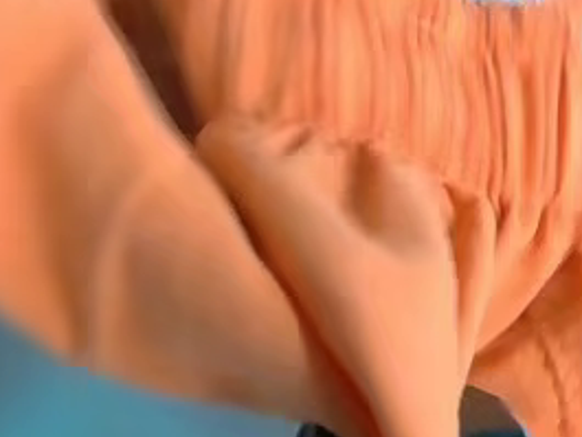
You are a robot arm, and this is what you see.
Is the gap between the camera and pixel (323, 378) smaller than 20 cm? yes
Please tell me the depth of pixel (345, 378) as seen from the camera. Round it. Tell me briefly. Along the camera's viewing axis, pixel (345, 378) is 7 cm out.
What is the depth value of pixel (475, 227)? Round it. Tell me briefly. The camera sees pixel (475, 227) at a depth of 10 cm.
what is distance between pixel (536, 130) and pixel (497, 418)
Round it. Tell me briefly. Pixel (497, 418) lies at a distance from pixel (536, 130) of about 5 cm.
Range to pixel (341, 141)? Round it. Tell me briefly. From the viewpoint of this photo, pixel (341, 141) is 9 cm away.
